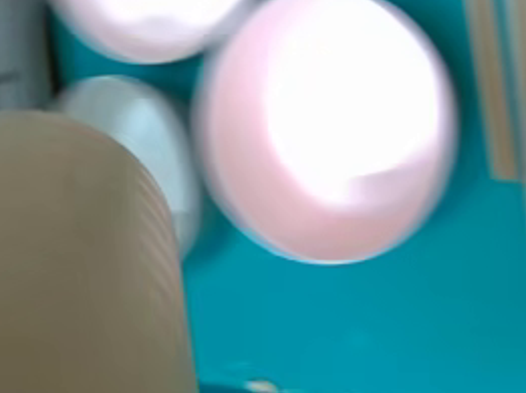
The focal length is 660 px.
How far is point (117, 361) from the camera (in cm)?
6.7
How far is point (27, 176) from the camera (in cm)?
10.3
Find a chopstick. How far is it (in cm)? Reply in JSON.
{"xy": [522, 31], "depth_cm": 26.1}
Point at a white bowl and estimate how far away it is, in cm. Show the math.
Pixel: (327, 121)
Edges: (234, 220), (422, 32)
Size in pixels = √((422 - 234)² + (220 - 32)²) = 266 px
Actual size ≈ 11.9 cm
Depth = focal length · actual size / size in pixels = 660 · 11.9 / 266 = 29.5 cm
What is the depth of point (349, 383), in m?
0.350
